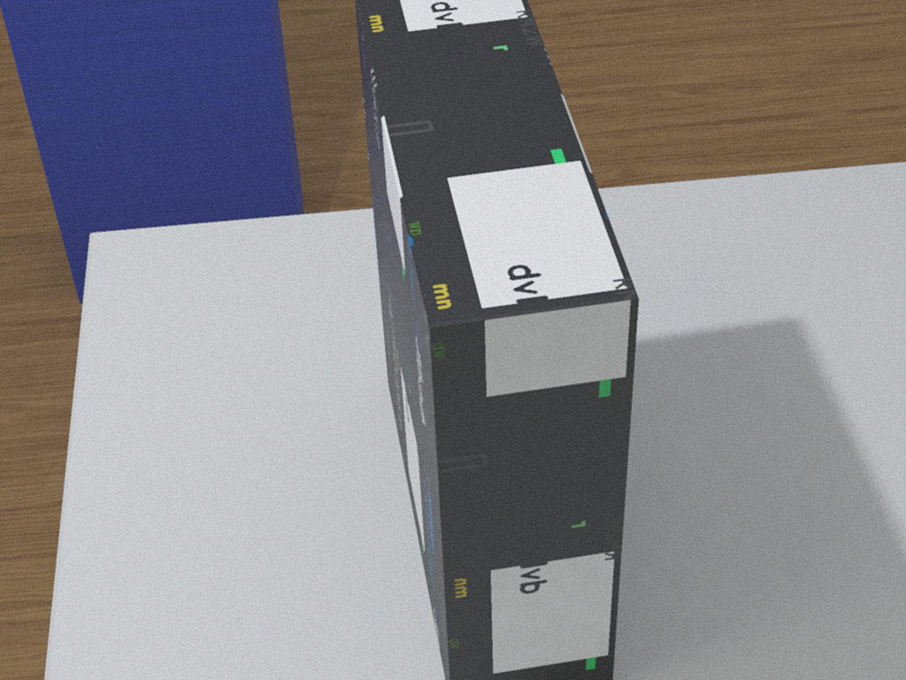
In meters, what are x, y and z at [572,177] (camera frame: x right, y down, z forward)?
(0.035, -0.048, 0.472)

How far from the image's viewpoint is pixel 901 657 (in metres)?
0.572

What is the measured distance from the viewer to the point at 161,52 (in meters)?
1.778

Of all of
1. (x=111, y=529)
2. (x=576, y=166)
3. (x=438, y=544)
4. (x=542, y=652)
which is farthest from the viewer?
(x=111, y=529)

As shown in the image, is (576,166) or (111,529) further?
(111,529)

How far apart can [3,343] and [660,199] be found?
4.564 ft

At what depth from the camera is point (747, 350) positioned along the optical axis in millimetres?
686

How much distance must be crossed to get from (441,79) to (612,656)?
208 millimetres

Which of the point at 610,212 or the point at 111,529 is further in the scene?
the point at 610,212

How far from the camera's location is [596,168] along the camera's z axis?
219.6 centimetres

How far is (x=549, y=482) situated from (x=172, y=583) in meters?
0.191

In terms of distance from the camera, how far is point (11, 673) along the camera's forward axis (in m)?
1.629

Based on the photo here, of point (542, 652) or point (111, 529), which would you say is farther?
point (111, 529)

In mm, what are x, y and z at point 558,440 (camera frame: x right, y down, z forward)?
(31, 30, 469)

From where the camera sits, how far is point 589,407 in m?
0.461

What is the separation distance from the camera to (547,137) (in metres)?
0.486

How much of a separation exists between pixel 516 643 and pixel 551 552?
0.157ft

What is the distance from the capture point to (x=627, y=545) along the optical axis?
2.008 ft

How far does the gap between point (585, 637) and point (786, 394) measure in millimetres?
176

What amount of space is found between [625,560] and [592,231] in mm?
194

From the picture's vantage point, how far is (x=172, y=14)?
68.73 inches

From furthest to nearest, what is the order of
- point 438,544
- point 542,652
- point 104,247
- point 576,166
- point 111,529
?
point 104,247 > point 111,529 > point 542,652 > point 438,544 > point 576,166

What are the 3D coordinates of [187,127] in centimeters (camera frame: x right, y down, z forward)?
(-31.1, -24.9, 185.2)
